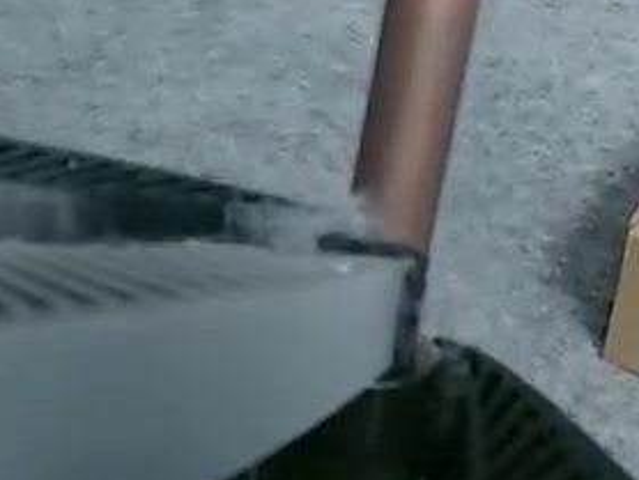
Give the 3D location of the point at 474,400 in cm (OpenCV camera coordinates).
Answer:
(1.8, 1.8, 11.9)

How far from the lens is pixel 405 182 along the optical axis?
11.6 cm

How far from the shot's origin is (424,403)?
12.2 cm

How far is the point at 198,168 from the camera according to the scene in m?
0.378

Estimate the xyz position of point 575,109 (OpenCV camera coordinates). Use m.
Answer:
(0.102, -0.052, 0.405)

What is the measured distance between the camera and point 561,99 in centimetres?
41.0

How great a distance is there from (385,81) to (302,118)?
0.289m

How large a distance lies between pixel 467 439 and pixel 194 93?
0.320 meters

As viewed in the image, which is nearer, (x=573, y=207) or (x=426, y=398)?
(x=426, y=398)

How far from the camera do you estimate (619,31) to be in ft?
1.483

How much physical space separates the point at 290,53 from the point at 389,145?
33.3 centimetres

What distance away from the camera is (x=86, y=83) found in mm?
425

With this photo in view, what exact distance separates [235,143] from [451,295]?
112 millimetres

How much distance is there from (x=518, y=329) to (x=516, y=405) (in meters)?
0.198

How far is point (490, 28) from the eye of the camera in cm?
45.5

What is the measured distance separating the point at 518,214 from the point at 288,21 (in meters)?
0.164

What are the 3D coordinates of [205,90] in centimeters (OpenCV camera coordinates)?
(-4.6, -6.0, 41.8)

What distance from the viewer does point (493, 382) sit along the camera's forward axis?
0.123 metres

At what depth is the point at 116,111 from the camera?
1.340 ft
